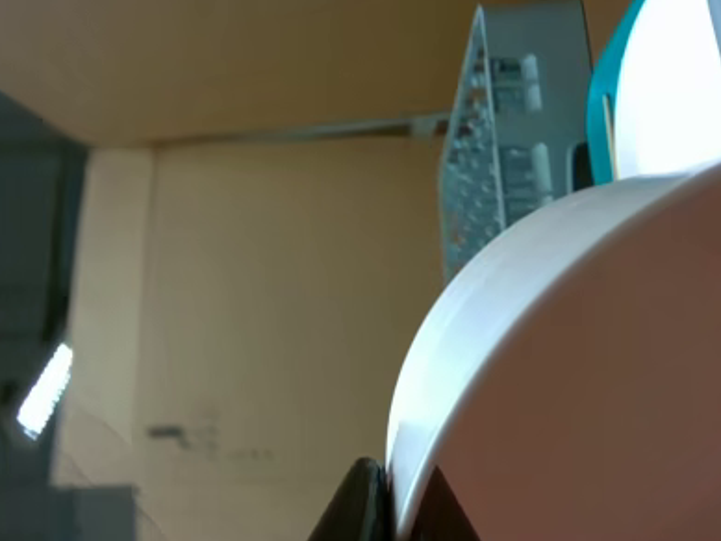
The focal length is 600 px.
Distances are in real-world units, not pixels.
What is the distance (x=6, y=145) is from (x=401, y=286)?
2777mm

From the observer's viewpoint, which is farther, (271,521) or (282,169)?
(282,169)

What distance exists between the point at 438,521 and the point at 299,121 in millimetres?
1079

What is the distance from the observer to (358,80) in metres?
0.955

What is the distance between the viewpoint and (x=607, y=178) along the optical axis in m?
0.521

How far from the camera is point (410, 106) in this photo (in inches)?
41.78

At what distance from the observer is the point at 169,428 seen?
3.661 ft

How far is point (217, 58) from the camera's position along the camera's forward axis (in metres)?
0.874

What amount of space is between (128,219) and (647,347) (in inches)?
46.94

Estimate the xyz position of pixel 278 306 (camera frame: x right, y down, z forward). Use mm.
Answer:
(-152, 68, 1146)

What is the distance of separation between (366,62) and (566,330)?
0.843 m

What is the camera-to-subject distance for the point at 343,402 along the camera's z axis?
1.107m

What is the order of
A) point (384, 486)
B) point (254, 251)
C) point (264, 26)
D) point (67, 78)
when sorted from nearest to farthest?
point (384, 486)
point (264, 26)
point (67, 78)
point (254, 251)

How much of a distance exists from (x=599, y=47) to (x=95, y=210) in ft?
3.242

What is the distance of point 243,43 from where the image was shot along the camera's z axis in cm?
83.6

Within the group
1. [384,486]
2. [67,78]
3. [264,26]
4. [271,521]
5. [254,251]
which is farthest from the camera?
[254,251]

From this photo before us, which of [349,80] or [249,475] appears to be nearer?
[349,80]

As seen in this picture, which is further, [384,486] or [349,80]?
[349,80]

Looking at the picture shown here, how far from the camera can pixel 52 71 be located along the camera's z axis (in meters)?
0.898

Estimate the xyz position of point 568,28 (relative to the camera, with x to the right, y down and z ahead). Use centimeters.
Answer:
(20.5, -23.8, 58.1)

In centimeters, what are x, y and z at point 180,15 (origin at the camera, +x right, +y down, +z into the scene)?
(-22.6, -32.1, 76.9)

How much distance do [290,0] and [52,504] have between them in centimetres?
288.2

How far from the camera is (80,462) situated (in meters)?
1.115
